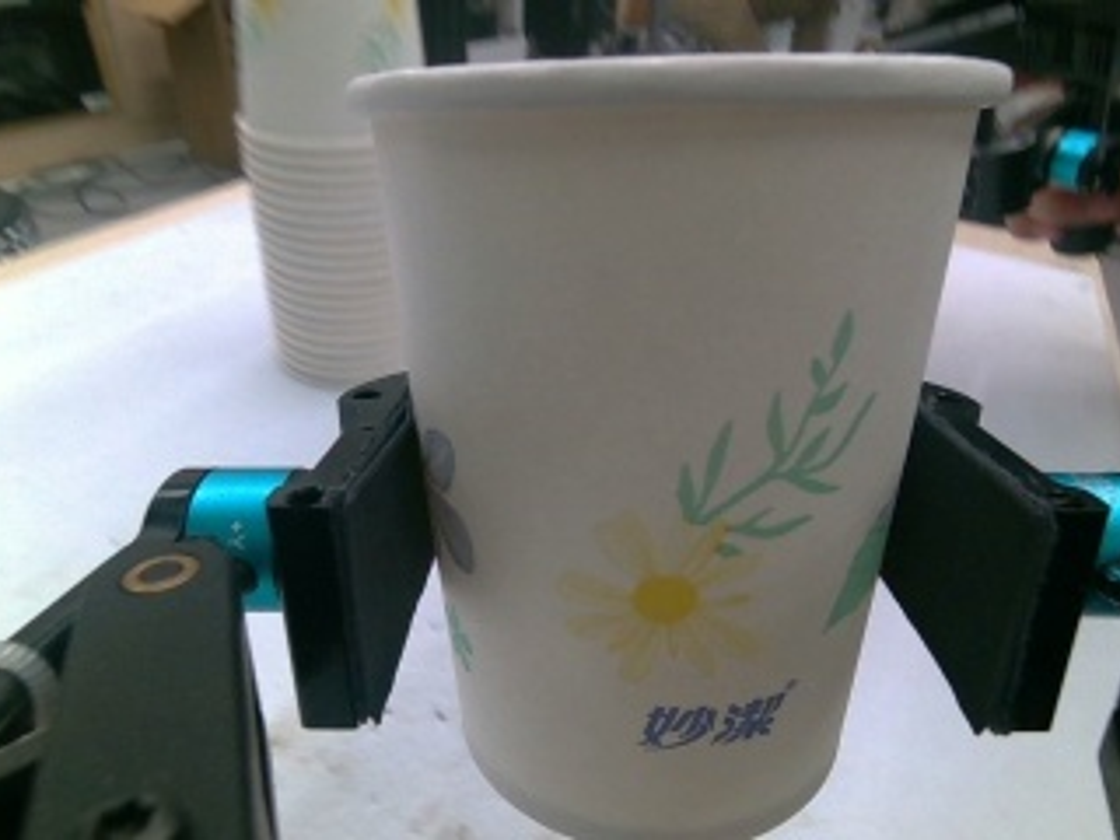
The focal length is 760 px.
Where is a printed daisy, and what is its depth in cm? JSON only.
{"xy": [656, 614], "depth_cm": 6.9}
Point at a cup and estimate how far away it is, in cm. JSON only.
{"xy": [677, 218], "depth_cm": 5.7}
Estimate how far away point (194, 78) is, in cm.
229.7
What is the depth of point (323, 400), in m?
0.308
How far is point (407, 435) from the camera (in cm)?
8.6
